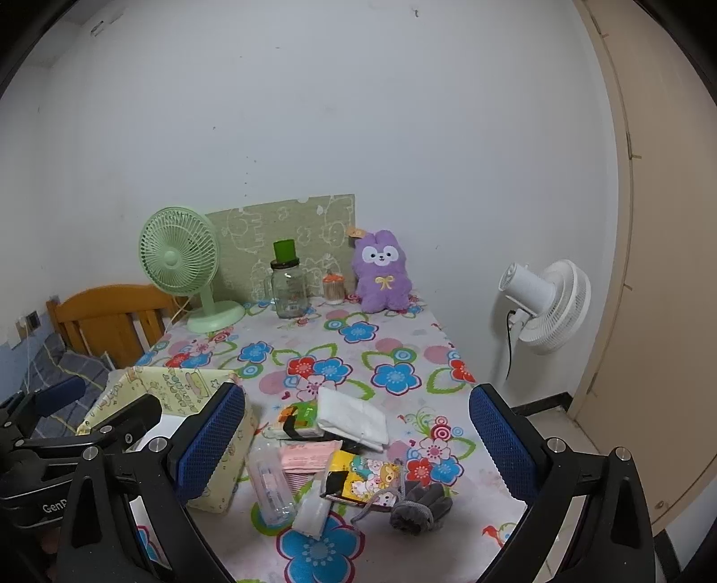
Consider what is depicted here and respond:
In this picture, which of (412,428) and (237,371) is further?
(237,371)

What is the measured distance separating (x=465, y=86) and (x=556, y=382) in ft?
4.163

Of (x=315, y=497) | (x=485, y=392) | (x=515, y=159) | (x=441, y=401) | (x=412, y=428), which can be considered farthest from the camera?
(x=515, y=159)

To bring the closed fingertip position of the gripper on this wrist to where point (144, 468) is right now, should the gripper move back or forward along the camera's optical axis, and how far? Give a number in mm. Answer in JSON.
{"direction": "back", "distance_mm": 79}

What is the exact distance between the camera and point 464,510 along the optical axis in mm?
209

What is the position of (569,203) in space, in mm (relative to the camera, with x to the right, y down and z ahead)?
(753, -365, 709)

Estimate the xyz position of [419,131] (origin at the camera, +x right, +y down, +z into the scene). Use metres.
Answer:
(0.173, -0.480, 0.629)

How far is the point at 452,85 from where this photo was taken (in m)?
0.567

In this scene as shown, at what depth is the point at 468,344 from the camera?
89.2 cm

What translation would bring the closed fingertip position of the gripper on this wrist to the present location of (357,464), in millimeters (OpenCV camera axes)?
(0, 112, 102)

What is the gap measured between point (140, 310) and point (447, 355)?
953mm

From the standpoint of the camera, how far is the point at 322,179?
676mm

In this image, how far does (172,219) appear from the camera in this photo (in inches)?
18.80

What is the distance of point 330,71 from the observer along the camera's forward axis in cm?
54.8

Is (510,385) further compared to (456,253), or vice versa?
(510,385)

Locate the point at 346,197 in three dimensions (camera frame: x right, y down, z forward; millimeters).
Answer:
(-26, -292, 700)

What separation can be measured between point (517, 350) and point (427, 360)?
67.9 cm

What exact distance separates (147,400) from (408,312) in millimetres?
592

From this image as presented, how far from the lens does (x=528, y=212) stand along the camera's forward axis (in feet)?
2.374

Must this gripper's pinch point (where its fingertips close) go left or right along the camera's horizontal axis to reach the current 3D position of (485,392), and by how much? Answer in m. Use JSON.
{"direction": "right", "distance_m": 0.052}

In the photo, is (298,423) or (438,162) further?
(438,162)

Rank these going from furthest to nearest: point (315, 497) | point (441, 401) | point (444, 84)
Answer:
point (444, 84) → point (441, 401) → point (315, 497)

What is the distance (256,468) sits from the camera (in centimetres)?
26.3

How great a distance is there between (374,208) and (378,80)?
38.1cm

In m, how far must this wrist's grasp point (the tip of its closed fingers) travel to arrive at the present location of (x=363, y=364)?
0.349

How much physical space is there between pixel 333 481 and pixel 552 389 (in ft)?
4.219

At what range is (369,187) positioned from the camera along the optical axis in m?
0.690
